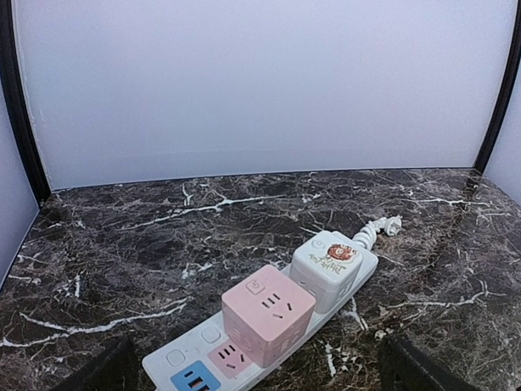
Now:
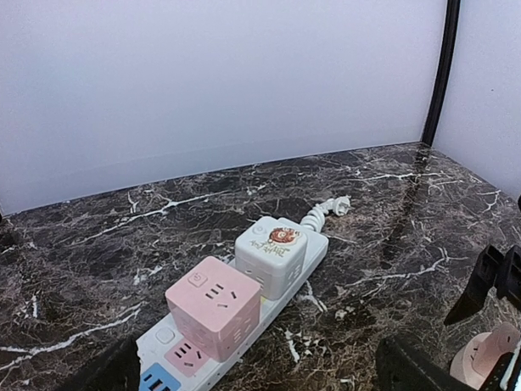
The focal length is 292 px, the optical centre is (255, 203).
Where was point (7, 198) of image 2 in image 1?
[58, 172]
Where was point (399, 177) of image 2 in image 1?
[449, 203]
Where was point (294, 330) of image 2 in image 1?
[334, 344]
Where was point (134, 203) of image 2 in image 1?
[188, 195]
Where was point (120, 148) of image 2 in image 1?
[180, 139]
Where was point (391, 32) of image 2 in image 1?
[457, 54]
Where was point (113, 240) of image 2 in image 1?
[164, 230]
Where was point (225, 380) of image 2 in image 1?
[261, 384]
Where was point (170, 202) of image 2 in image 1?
[224, 199]
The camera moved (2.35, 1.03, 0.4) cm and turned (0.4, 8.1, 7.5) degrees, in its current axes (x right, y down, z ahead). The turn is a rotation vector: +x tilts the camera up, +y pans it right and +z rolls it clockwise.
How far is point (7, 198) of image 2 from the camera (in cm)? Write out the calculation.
Same point in image 1: (58, 172)
Lens distortion: too large to triangulate
Depth ≈ 44.5 cm
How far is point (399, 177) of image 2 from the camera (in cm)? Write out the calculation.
Same point in image 1: (449, 203)
Lens distortion: too large to triangulate
Depth ≈ 58.4 cm
